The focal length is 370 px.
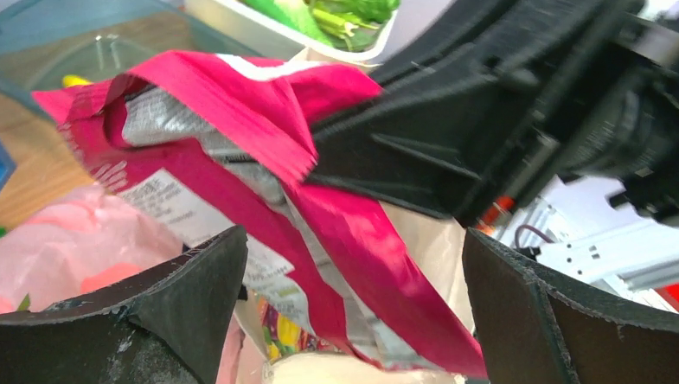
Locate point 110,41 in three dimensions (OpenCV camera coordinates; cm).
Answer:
(-36.2, -23.9, 60.3)

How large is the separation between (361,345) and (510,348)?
0.102m

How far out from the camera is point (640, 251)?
0.405m

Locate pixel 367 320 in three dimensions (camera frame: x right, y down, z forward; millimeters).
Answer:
(12, 56, 164)

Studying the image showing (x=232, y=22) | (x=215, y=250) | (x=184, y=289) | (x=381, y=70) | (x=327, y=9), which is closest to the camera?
(x=184, y=289)

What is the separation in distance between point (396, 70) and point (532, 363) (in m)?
0.103

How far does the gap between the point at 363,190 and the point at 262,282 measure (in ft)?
0.272

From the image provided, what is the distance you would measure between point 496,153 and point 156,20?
2.110 feet

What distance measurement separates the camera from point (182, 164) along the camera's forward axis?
160 millimetres

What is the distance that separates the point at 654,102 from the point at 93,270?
43.7cm

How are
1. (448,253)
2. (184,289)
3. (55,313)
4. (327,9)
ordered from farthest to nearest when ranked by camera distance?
(327,9) → (448,253) → (184,289) → (55,313)

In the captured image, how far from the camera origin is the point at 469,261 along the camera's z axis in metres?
0.137

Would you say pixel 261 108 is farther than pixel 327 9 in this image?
No

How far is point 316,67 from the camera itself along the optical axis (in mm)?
114

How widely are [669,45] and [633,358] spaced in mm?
103

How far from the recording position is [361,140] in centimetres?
13.3

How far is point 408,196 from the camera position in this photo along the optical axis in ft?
0.508

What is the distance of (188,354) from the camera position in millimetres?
99

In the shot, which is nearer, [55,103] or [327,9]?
[55,103]

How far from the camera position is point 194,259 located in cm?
10.7

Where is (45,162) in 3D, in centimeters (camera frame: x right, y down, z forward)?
(-37.2, -3.8, 48.6)

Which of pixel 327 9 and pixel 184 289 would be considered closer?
pixel 184 289

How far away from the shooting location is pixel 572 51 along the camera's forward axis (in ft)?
0.383
